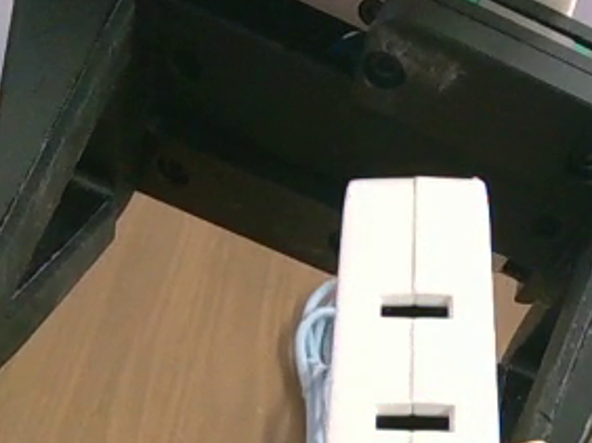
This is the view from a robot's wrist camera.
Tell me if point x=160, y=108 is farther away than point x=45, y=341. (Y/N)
N.

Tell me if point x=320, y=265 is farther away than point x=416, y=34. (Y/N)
Y.

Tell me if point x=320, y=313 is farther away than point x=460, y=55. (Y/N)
Y.

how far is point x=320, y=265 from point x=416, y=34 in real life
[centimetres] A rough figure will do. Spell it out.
Six centimetres.

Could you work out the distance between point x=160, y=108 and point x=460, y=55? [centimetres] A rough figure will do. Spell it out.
Seven centimetres.

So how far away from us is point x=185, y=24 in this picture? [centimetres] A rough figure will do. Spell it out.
Sixteen centimetres.

